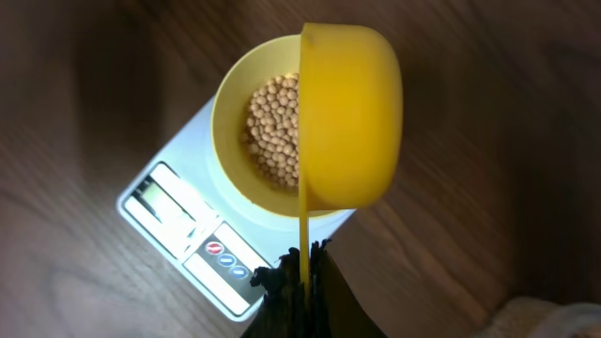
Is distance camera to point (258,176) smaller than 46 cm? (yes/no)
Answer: Yes.
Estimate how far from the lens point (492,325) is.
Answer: Roughly 27.3 cm from the viewpoint.
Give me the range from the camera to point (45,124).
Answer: It's about 27.2 cm away.
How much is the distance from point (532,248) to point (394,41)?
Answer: They're about 23.4 cm apart.
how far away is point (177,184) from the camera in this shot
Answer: Point (177,184) sits about 25.5 cm away.
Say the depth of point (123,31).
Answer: It's about 27.5 cm away.
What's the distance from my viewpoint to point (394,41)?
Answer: About 28.2 cm.
